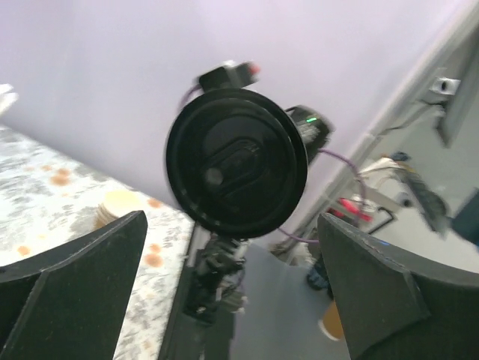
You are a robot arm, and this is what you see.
Query: So how far away from us is the round black plastic lid @ [236, 163] in this picture? Report lengths in centimeters. Digits only.
Result: 17
Query: Is the round black plastic lid @ [236, 163] more than 4 centimeters wide, edge to edge?
Result: Yes.
Query: Compute the depth of the tan cup @ [330, 324] in camera coordinates. Report lengths in centimeters. Digits only.
Result: 75
